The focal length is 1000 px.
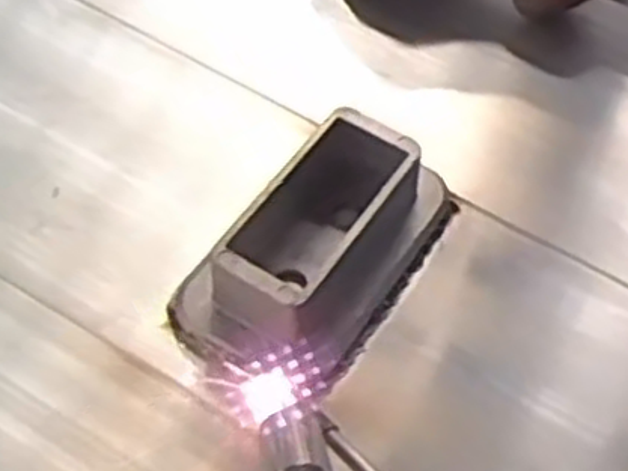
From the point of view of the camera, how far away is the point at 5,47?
39.3cm

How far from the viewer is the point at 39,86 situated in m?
0.380

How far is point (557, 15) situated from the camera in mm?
395

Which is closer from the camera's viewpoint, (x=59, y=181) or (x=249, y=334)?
(x=249, y=334)

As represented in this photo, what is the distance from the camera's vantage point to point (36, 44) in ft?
1.284

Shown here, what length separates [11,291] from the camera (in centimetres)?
32.9

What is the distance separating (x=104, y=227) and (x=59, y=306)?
33 mm

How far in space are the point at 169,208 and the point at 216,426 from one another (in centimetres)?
8.4

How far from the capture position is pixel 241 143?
36.2 cm

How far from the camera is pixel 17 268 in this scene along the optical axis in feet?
1.099

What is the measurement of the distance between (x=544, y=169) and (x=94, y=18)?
1.057 feet

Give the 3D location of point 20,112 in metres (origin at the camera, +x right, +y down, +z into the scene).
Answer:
(-0.106, -0.045, 0.371)

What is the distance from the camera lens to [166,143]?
1.192ft

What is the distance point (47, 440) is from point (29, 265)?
65mm

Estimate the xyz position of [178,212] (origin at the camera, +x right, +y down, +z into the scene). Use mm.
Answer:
(-47, -8, 349)

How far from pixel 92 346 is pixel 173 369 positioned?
0.027 m

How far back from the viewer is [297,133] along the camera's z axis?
36.4cm

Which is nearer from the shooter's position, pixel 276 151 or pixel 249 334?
pixel 249 334

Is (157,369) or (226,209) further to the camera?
(226,209)

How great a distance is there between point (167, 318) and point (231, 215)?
4.5 cm

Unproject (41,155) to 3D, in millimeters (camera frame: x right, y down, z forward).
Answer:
(-95, -28, 358)
